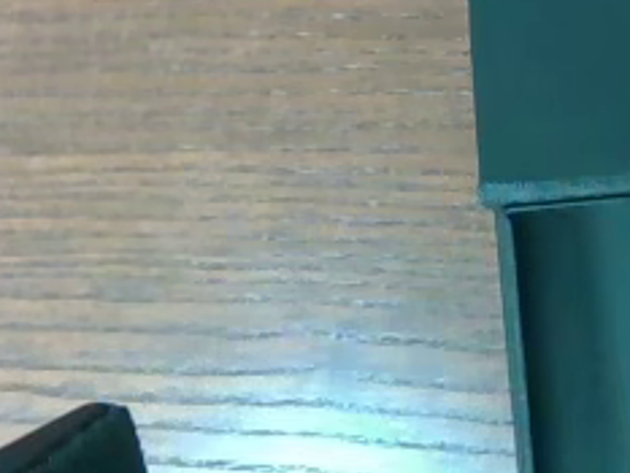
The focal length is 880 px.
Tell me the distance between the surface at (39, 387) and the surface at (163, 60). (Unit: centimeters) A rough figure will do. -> 11 cm
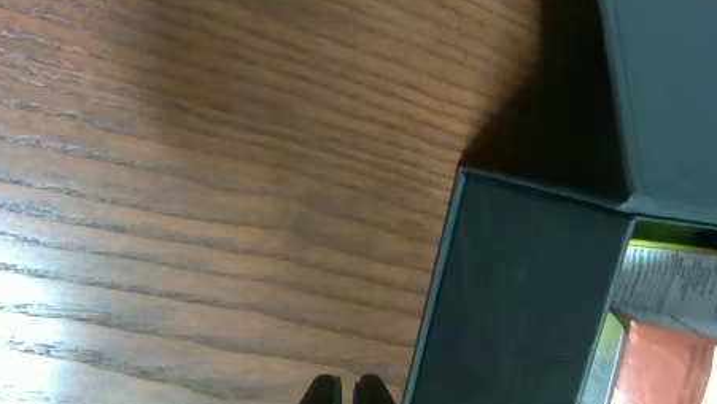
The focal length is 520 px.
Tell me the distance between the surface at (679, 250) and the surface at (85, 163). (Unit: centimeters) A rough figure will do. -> 21 cm
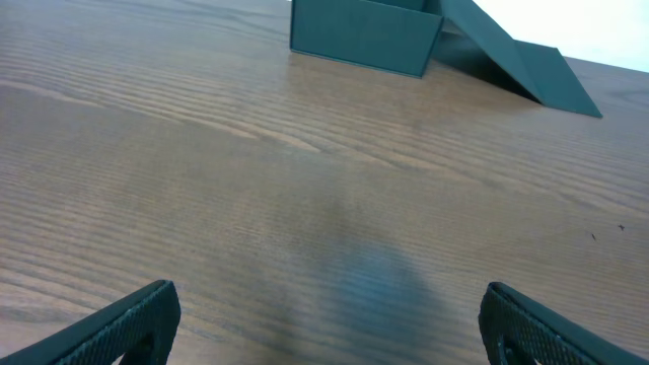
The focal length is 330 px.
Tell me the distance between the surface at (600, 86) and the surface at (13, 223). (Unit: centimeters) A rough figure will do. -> 71 cm
